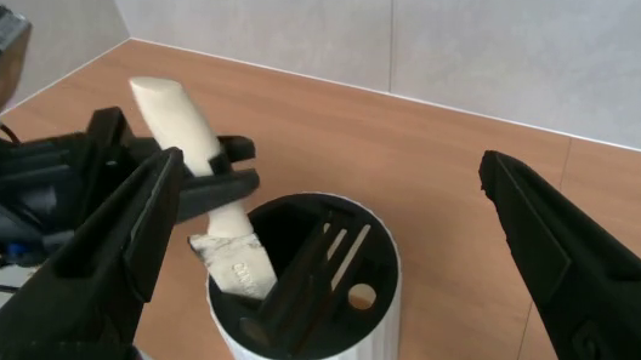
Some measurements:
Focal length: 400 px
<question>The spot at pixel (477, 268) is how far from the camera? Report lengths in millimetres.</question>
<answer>520 millimetres</answer>
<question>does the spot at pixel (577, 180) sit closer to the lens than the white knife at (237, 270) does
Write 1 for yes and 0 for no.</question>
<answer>0</answer>
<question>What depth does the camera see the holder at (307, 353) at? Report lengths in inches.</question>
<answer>10.5 inches</answer>
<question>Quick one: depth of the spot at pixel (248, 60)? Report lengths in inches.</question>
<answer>35.8 inches</answer>
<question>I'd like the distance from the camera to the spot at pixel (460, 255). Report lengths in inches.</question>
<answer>21.1 inches</answer>
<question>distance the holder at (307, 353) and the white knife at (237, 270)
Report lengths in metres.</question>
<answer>0.075 metres</answer>
